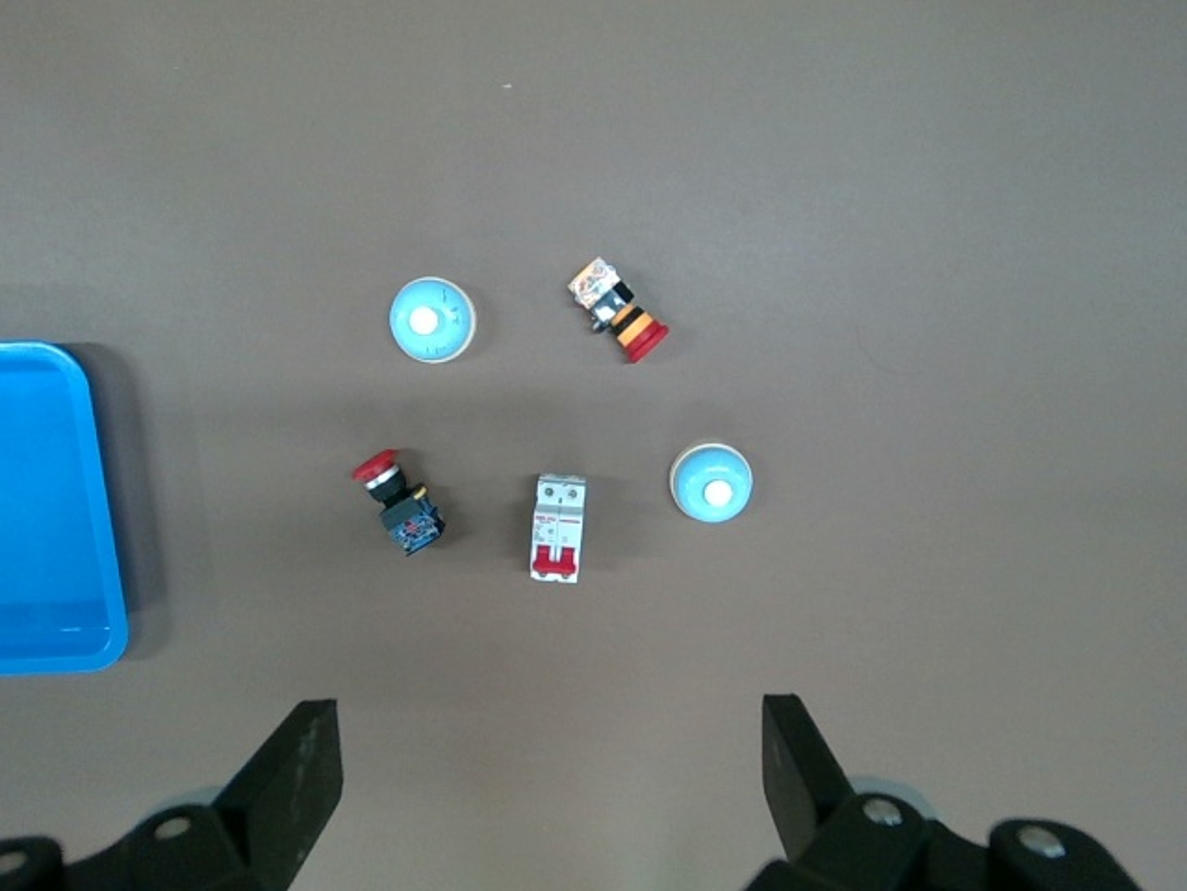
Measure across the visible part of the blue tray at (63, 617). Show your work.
Physical size ≈ 25.5 cm
Edges: (63, 351), (63, 671)
Size in pixels = 671 − 351 = 320 px
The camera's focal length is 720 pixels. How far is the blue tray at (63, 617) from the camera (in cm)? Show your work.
Distance = focal length × physical size / size in pixels = 720 × 25.5 / 320 = 57.4 cm
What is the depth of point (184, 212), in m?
0.535
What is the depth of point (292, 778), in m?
0.125
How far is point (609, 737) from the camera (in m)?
0.618
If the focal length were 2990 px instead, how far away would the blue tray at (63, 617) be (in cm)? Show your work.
Distance = focal length × physical size / size in pixels = 2990 × 25.5 / 320 = 238.3 cm
